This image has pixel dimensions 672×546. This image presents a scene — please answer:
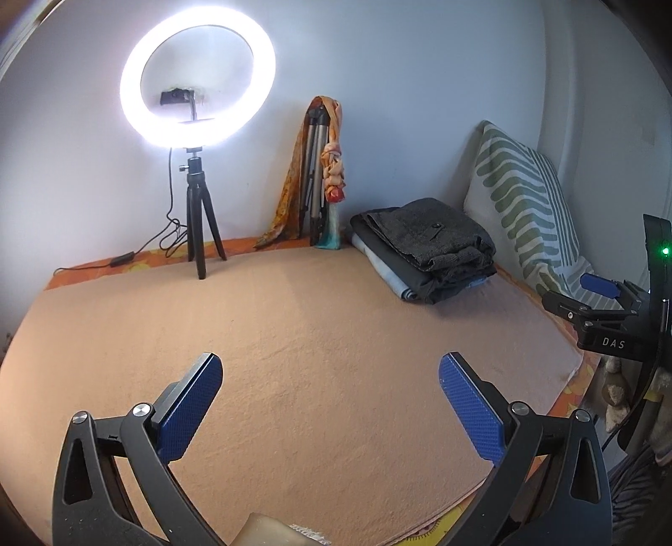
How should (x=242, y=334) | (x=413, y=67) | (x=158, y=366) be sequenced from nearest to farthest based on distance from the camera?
1. (x=158, y=366)
2. (x=242, y=334)
3. (x=413, y=67)

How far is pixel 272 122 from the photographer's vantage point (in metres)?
0.448

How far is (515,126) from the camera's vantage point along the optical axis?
2.188ft

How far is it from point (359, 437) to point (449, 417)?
0.353 feet

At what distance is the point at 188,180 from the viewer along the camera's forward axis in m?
0.351

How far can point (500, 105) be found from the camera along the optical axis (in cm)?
59.6

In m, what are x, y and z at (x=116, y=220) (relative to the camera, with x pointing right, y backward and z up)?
(-0.465, -0.401, 0.128)

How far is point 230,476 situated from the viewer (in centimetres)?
16.5

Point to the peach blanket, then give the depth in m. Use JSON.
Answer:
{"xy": [293, 336], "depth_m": 0.330}

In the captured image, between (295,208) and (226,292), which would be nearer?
(226,292)

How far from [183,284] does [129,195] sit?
24.8 cm

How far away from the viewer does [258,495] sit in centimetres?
15.5

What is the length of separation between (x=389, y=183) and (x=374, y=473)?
2.076 ft

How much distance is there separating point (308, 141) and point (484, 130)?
0.596 metres

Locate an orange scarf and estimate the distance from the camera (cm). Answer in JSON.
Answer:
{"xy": [334, 168], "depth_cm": 45.6}

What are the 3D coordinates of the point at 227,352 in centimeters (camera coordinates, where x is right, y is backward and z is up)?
(-12.8, -29.1, -8.9)

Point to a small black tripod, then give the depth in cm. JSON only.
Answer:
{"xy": [197, 177], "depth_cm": 35.2}

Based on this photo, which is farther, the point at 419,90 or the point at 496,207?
the point at 496,207

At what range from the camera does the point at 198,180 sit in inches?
14.01

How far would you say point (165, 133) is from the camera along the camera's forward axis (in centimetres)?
28.4
